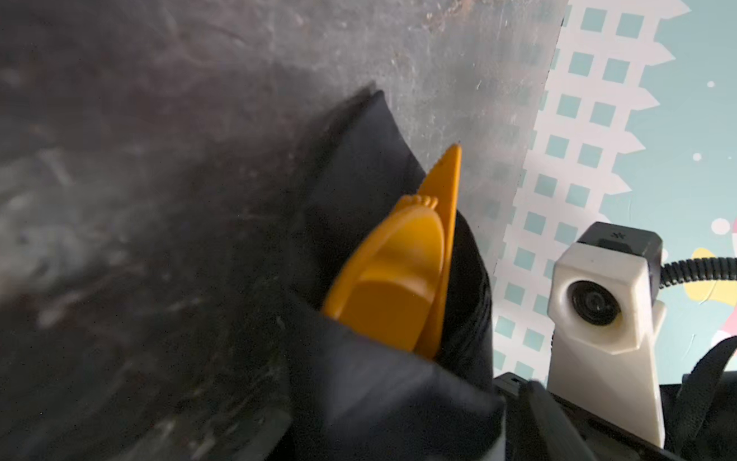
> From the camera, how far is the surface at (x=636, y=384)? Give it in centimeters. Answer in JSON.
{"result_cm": 14.6}
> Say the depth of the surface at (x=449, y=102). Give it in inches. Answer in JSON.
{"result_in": 6.1}
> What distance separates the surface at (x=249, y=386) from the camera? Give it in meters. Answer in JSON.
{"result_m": 0.096}
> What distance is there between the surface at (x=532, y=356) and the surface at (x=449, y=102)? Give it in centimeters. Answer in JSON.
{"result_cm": 58.5}
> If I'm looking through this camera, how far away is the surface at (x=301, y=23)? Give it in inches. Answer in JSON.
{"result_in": 2.8}
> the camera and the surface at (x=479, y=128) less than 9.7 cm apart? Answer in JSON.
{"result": false}
